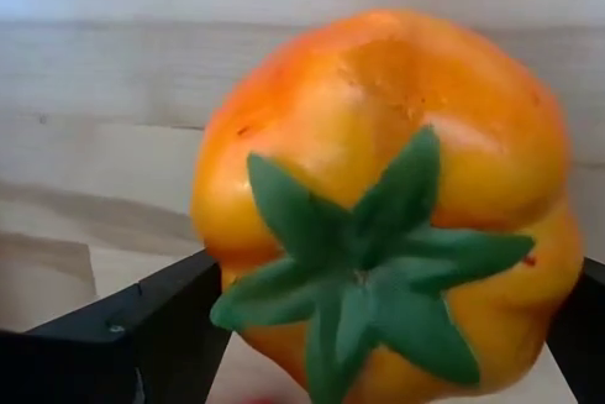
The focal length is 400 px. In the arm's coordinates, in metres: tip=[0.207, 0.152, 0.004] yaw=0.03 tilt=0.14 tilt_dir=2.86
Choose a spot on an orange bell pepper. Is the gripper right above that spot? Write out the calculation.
Orange bell pepper: at (393, 194)
Going straight down, the gripper lands at: (371, 255)
Offset right in the picture: about 0.005 m
Offset up in the picture: about 0.031 m
Picture right, in the arm's axes = (cos(yaw), sin(yaw)) = (cos(0.03), sin(0.03)) = (1.000, 0.030)
Picture up, in the arm's axes = (-sin(yaw), cos(yaw)) = (-0.030, 1.000)
Move = offset right * picture right + offset up * picture up = 0.005 * (1.000, 0.030) + 0.031 * (-0.030, 1.000) = (0.004, 0.031) m
New position = tip + move = (0.207, 0.152) + (0.004, 0.031) = (0.211, 0.183) m
Distance to move = sqrt(0.004^2 + 0.031^2) = 0.031 m
Lined up (within 0.02 m)? 0.031 >= 0.02, so no
